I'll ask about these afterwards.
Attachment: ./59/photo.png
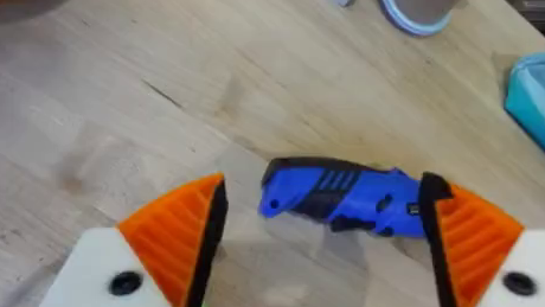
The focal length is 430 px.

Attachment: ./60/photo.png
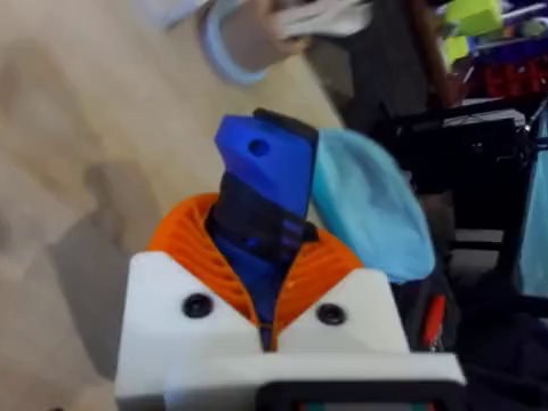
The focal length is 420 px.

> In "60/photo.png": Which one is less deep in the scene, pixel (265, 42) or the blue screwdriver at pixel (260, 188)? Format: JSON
{"result": "blue screwdriver at pixel (260, 188)"}
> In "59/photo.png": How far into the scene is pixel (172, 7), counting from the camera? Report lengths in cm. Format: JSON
{"result_cm": 33.9}
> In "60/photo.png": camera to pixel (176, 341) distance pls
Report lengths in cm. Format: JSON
{"result_cm": 11.1}
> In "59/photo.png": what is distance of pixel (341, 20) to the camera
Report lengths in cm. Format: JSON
{"result_cm": 38.8}
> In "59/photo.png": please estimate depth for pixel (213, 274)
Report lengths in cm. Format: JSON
{"result_cm": 30.4}
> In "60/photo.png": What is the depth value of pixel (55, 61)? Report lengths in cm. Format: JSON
{"result_cm": 26.0}
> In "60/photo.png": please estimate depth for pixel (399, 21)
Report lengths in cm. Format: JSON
{"result_cm": 284.1}
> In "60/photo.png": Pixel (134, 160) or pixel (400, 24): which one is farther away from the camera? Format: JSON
{"result": "pixel (400, 24)"}
